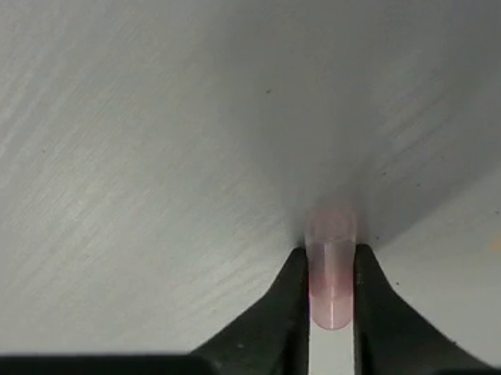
1. Estimate how far from the lens the pale pink pen cap @ (329, 254) is. Answer in cm.
13.8 centimeters.
2. What's the distance from my viewpoint to the point at (439, 183) in cm?
12.8 centimeters.
3. Estimate the depth separation of the point at (26, 167) relative to the point at (415, 50). Answer in cm.
2.9 centimeters.
4. From this vantage point, how far off is the point at (258, 171) in cm?
12.9 centimeters.
5. The point at (439, 183) and the pale pink pen cap @ (329, 254): distance in cm?
3.2 centimeters.
